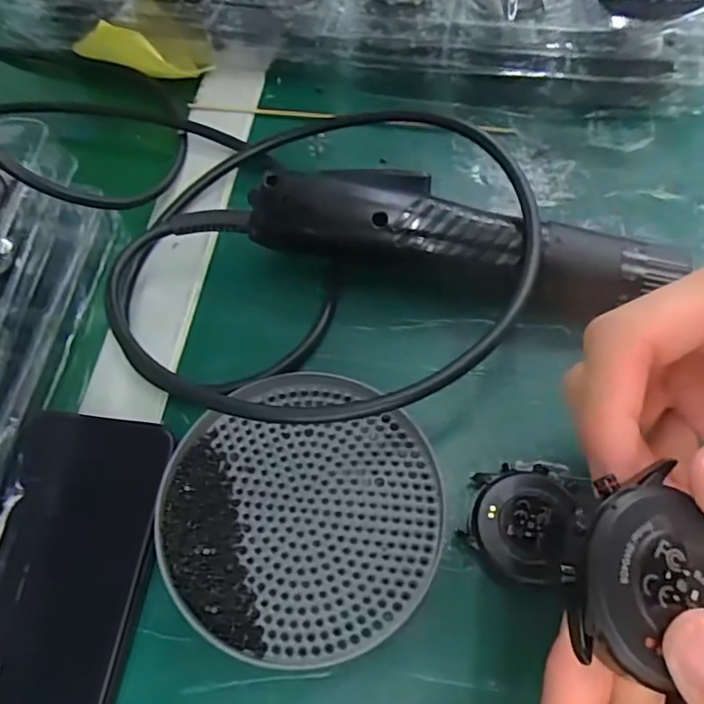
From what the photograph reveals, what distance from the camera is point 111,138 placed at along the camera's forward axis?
1.203 feet

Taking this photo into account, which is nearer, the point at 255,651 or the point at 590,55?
the point at 255,651

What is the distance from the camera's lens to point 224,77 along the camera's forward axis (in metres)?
0.37

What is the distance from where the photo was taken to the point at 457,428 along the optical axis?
27.3cm

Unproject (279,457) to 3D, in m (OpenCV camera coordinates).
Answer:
(-0.031, 0.046, 0.246)

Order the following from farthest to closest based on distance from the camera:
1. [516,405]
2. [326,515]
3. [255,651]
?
[516,405] > [326,515] > [255,651]

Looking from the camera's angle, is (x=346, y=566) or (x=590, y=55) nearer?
(x=346, y=566)

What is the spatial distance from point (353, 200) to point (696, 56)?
0.647 feet

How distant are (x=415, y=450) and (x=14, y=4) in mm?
370

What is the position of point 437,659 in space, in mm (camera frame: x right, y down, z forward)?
(32, 116, 214)

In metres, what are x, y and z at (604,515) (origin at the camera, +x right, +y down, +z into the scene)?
(0.059, 0.038, 0.133)

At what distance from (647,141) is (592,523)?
270 millimetres

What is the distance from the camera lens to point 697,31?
0.29 meters

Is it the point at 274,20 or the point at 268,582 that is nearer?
the point at 268,582

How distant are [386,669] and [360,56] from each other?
0.32 m

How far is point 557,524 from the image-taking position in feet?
0.73

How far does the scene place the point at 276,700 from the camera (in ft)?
0.69

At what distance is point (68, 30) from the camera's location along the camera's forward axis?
367mm

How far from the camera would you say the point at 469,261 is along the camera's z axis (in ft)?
0.86

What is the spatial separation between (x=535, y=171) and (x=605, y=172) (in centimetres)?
3.7

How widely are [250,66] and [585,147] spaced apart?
0.21 metres

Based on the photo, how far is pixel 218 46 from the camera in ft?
1.16

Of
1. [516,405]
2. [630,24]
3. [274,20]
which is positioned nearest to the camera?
[516,405]
